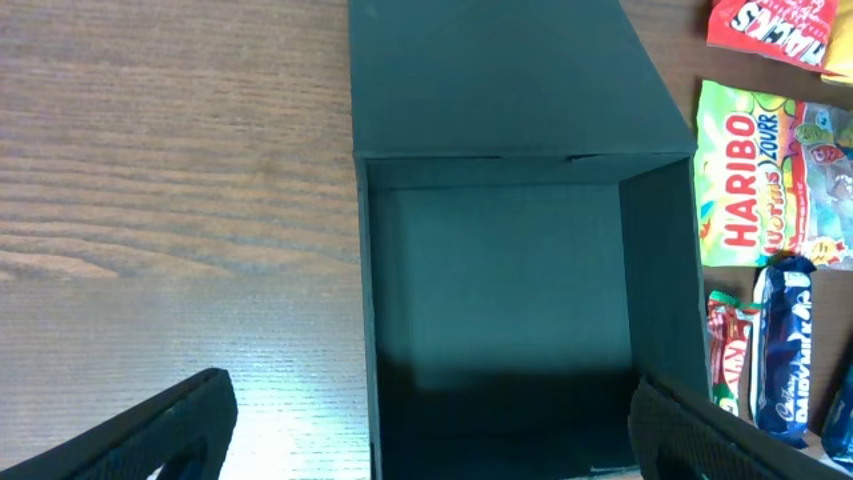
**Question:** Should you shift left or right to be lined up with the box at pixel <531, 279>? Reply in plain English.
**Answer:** In the photo, the box is found to the right of the gripper.

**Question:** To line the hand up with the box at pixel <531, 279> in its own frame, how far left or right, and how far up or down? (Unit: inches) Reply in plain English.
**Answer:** The in-plane displacement from the gripper axis to the box at pixel <531, 279> amounts to 2.9 inches right and 3.7 inches down.

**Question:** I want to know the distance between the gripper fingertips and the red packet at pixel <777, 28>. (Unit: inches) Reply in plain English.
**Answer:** The gap between the jaw tips and the red packet at pixel <777, 28> is about 16.0 inches.

